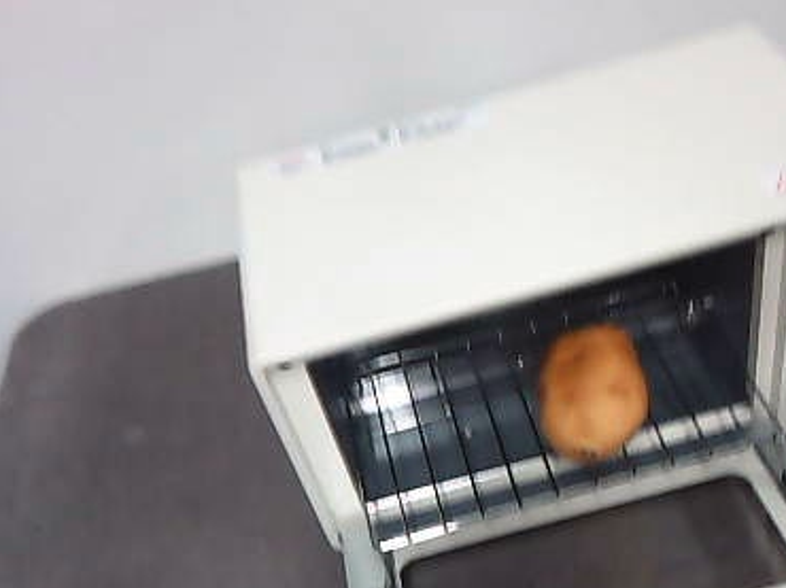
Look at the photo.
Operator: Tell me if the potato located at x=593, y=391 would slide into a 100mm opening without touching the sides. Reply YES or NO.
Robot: YES.
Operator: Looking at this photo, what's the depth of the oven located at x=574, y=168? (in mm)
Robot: 556mm.
